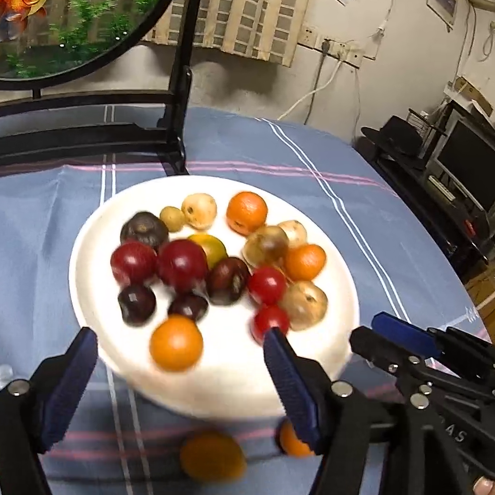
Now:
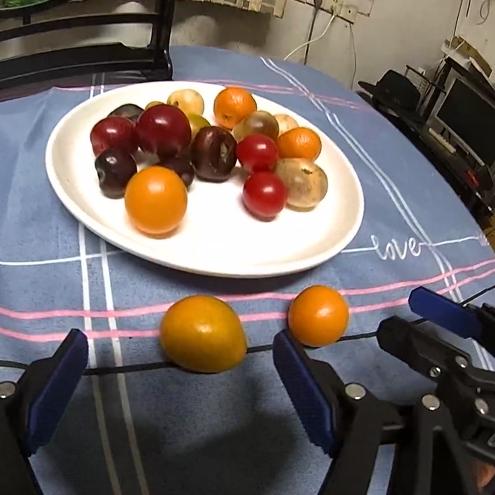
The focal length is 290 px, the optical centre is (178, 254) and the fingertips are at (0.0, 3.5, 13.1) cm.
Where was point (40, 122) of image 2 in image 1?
[55, 216]
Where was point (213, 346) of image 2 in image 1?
[221, 469]
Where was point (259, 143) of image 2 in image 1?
[270, 277]
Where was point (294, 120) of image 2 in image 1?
[303, 227]
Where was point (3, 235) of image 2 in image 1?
[32, 359]
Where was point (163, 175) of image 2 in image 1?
[184, 327]
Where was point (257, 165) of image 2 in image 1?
[266, 300]
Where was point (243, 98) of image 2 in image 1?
[256, 206]
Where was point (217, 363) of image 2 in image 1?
[224, 477]
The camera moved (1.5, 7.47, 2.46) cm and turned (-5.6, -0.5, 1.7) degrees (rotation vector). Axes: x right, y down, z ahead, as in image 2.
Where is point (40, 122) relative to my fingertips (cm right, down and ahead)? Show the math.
In image 1: (55, 216)
Lens distortion: too large to triangulate
Depth ~ 25.4 cm
Right of the camera ~ -14.3 cm
Down from the camera ~ -13.7 cm
From the fingertips = (right, down, depth) - fingertips = (-14.3, -13.7, 25.4) - (0.0, 3.5, 13.1) = (-14.3, -17.2, 12.3) cm
Would closing now pinch that exact spot? no
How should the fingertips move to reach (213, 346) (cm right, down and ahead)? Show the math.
In image 1: (221, 469)
Lens distortion: too large to triangulate
Depth ~ 12.0 cm
Right of the camera = (x - centre x) * depth / focal length = (213 - 178) * 12.0 / 290 = 1.4 cm
Down from the camera = (y - centre y) * depth / focal length = (346 - 254) * 12.0 / 290 = 3.8 cm
From the fingertips = (right, down, depth) - fingertips = (1.4, 3.8, 12.0) - (0.0, 3.5, 13.1) = (1.4, 0.3, -1.1) cm
Would closing now pinch that exact spot? yes
